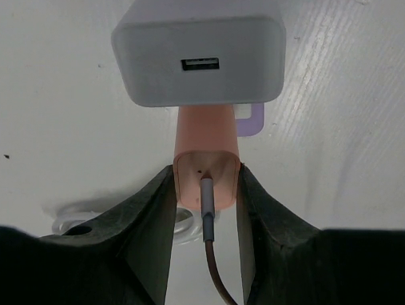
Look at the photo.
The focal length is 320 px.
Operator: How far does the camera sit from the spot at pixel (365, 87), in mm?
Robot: 195 mm.
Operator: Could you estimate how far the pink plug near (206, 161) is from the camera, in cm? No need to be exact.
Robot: 13 cm.
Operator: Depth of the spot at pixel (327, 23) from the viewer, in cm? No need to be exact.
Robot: 17 cm.
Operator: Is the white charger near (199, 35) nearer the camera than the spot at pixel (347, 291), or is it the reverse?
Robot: The spot at pixel (347, 291).
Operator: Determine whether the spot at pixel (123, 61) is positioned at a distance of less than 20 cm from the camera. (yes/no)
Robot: Yes.
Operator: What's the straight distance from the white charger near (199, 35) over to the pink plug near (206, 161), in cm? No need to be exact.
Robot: 6 cm.
